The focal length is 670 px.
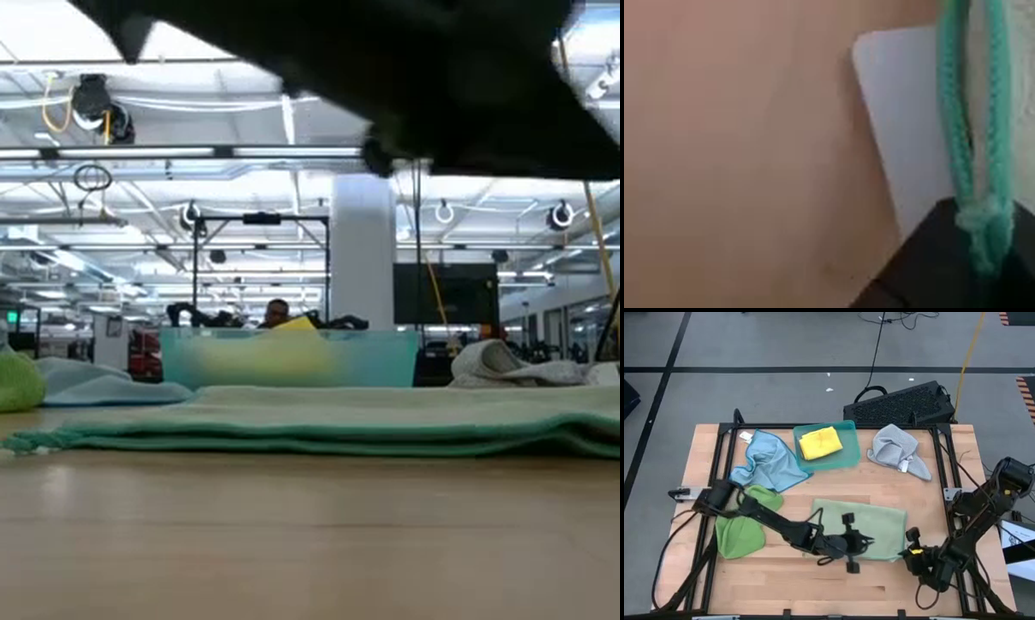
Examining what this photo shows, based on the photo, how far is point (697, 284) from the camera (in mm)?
106

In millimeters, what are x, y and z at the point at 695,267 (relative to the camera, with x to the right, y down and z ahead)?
(-20, 17, 107)

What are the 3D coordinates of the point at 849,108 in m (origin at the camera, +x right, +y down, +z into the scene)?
(0.004, -0.008, 0.118)

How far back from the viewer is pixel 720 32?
11.4 centimetres

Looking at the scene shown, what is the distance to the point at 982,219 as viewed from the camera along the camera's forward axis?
9.4cm

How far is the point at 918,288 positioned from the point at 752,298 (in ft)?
0.136

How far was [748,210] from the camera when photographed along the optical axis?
11.0 centimetres

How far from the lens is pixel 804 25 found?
118mm

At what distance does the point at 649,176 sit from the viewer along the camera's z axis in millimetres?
107

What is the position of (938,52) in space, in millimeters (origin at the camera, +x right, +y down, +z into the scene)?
(20, -19, 122)

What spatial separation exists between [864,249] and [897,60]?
0.034 metres

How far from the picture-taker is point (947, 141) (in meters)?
0.119

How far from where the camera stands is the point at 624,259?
10.4 centimetres

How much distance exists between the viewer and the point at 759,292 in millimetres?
109

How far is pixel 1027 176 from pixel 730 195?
0.052 metres

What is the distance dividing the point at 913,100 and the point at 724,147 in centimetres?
3.4
